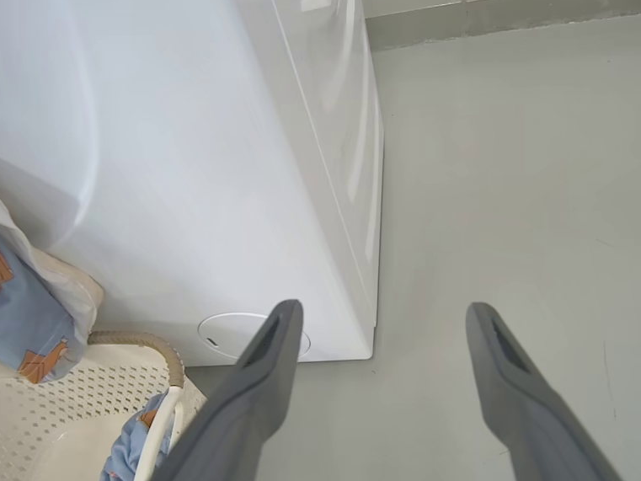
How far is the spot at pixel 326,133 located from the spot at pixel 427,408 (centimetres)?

26.9 cm

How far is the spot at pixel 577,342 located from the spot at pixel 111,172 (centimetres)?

40.3 cm

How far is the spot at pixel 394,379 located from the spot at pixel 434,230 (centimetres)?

19.1 cm

